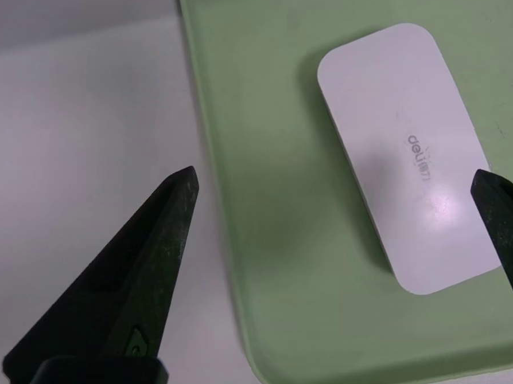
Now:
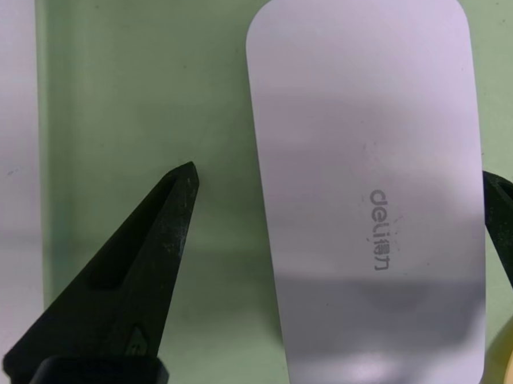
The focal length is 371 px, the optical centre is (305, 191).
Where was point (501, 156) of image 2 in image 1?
[483, 108]
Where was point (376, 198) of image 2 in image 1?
[411, 140]
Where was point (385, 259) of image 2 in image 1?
[427, 173]
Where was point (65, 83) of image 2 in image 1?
[211, 135]
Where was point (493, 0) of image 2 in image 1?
[445, 21]
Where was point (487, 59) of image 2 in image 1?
[453, 54]
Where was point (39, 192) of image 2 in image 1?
[204, 206]
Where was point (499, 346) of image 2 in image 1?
out of view
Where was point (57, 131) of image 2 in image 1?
[210, 165]
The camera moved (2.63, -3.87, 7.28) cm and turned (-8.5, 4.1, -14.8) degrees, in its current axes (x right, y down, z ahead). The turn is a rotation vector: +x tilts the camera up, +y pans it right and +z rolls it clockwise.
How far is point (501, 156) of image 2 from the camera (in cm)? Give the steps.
In image 1: (483, 108)
Lens distortion: small
With the camera's turn undone = (483, 108) rotated by (8.5, -4.1, 14.8) degrees = (479, 98)
Shift in y = 98 - 156 = -58 px
Pixels from centre = 98 - 191 = -93 px
Depth = (focal length · move down - pixels from centre · move ahead) / shift = (371 · (-3.87) - (-93) · 7.28) / (-58) = (-1435.77 - (-677.04)) / (-58) = -758.73 / (-58) = 13.1 cm
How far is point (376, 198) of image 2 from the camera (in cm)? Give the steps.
In image 1: (411, 140)
Lens distortion: small
With the camera's turn undone = (411, 140) rotated by (8.5, -4.1, 14.8) degrees = (402, 111)
Shift in y = 111 - 198 = -87 px
Pixels from centre = 111 - 191 = -80 px
Depth = (focal length · move down - pixels from centre · move ahead) / shift = (371 · (-3.87) - (-80) · 7.28) / (-87) = (-1435.77 - (-582.4)) / (-87) = -853.37 / (-87) = 9.8 cm
